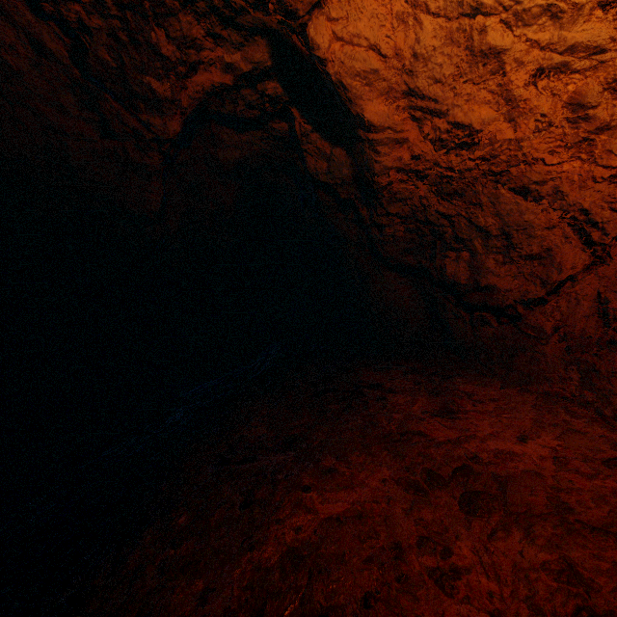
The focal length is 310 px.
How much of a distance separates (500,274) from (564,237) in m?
0.58

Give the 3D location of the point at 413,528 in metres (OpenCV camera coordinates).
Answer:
(0.57, 1.19, 1.67)

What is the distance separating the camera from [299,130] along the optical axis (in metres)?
4.12

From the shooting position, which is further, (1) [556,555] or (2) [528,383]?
(2) [528,383]

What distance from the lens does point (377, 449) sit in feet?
7.50

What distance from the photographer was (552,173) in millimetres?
2744

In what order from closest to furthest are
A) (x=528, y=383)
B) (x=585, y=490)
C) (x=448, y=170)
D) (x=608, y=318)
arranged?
1. (x=585, y=490)
2. (x=608, y=318)
3. (x=528, y=383)
4. (x=448, y=170)

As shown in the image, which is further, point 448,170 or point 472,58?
point 448,170

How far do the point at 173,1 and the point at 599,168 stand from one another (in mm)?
3898

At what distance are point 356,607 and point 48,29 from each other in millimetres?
4865

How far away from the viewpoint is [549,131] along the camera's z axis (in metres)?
2.64

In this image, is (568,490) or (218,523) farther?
(218,523)

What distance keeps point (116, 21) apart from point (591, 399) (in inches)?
201

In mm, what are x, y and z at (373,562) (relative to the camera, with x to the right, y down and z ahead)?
(314, 1227, 1490)

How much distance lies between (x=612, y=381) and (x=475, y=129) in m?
2.43

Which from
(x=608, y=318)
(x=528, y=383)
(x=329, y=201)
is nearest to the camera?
(x=608, y=318)

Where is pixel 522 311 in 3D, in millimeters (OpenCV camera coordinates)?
(2012, 32, 2906)

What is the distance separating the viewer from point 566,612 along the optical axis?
1152 mm

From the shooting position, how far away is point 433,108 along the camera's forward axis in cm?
316

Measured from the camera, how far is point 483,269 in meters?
3.26

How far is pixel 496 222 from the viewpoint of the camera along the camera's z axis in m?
3.18

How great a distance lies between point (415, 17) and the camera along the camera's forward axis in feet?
9.30

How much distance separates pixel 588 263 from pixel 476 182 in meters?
1.28
